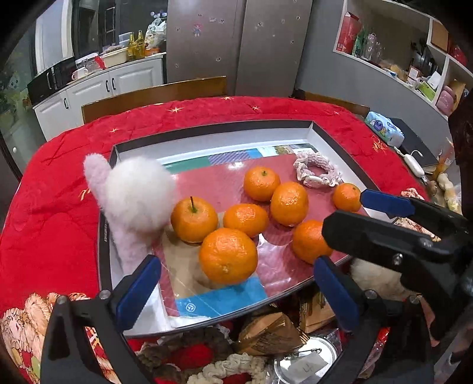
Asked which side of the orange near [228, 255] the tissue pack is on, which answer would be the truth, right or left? right
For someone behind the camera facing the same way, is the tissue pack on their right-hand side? yes
